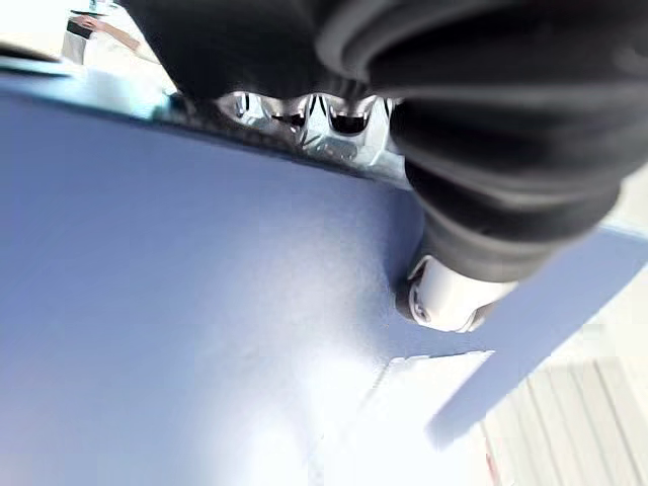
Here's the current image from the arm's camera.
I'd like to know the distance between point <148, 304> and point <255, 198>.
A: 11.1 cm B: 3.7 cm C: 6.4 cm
B: 3.7 cm
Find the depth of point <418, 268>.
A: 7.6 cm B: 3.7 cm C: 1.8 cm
A: 7.6 cm
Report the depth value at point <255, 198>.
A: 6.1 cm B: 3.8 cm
A: 6.1 cm
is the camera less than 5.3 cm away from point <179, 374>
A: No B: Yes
A: No
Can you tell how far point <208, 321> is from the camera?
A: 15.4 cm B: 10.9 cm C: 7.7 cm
C: 7.7 cm
